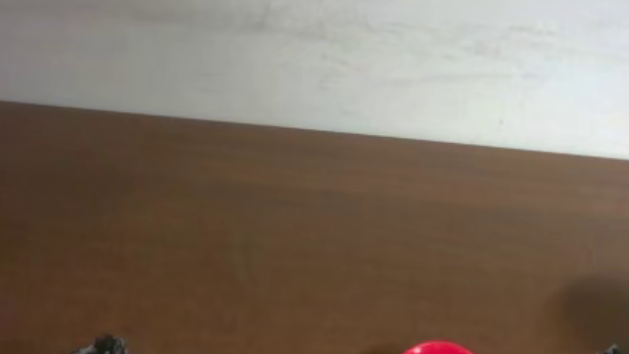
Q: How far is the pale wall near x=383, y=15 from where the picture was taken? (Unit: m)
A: 0.568m
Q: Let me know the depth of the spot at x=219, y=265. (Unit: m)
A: 0.390m
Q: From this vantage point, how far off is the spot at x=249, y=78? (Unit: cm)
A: 62.7cm
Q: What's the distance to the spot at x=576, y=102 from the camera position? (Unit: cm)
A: 57.4cm
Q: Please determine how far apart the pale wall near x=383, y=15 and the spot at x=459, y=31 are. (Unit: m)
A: 0.089m
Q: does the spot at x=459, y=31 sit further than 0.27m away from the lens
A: yes
